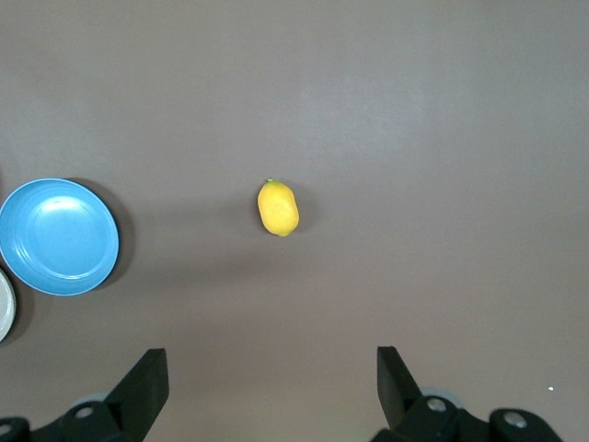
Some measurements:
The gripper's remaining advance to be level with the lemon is 392 mm.
